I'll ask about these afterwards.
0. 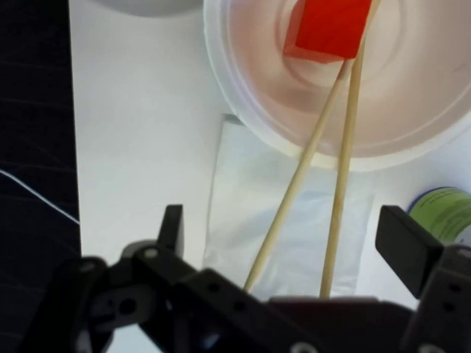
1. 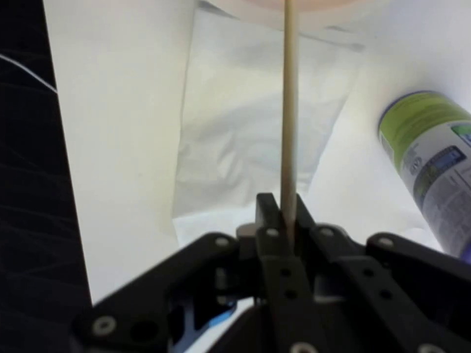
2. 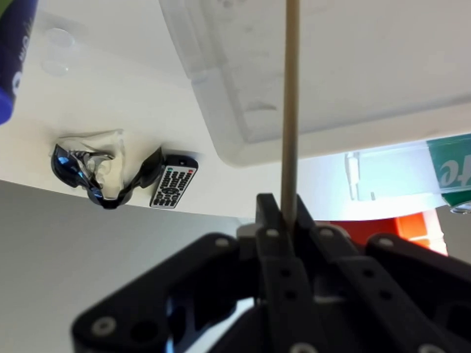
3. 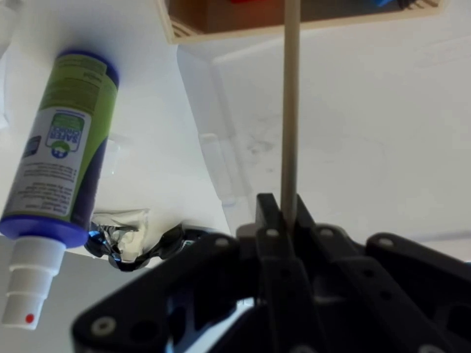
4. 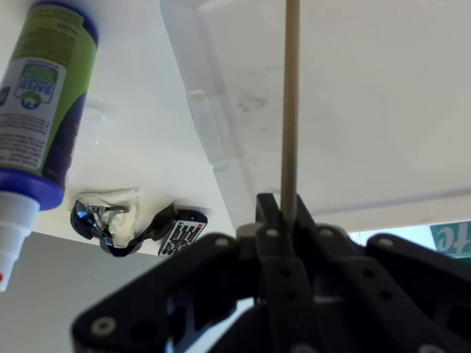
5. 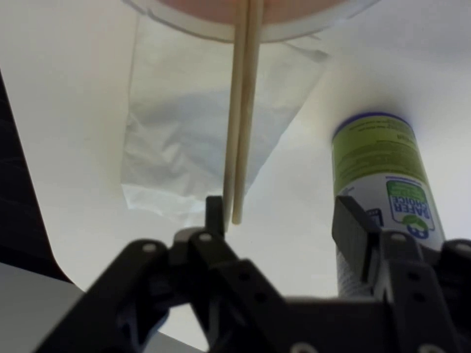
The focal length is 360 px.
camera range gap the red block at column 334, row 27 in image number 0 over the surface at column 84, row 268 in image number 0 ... 9 cm
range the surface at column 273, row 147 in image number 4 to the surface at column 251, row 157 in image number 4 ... 2 cm
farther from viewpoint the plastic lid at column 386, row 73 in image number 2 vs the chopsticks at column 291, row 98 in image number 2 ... the plastic lid
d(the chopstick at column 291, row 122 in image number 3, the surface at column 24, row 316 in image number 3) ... 17 cm
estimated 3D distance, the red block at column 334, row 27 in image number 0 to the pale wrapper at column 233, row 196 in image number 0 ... 13 cm
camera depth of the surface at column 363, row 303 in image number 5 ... 10 cm
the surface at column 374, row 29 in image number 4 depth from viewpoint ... 22 cm
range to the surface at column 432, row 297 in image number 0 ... 9 cm
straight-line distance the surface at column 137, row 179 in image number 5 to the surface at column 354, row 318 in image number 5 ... 23 cm
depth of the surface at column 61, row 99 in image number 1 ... 27 cm
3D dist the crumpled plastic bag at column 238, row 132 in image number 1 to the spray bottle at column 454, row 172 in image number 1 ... 13 cm
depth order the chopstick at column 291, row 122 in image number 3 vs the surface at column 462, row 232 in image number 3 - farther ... the surface at column 462, row 232 in image number 3
